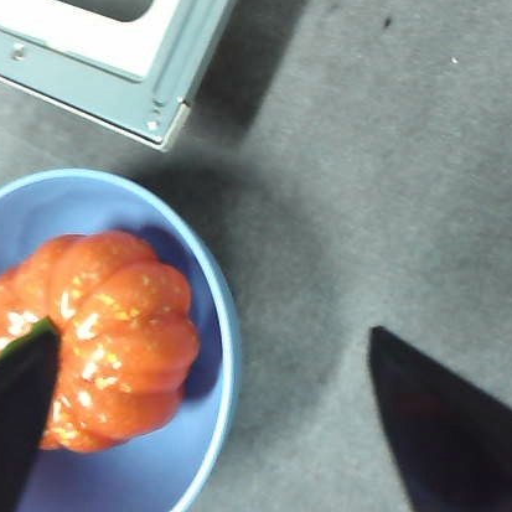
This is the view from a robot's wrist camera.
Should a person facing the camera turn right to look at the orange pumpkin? yes
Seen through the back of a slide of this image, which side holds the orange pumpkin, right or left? right
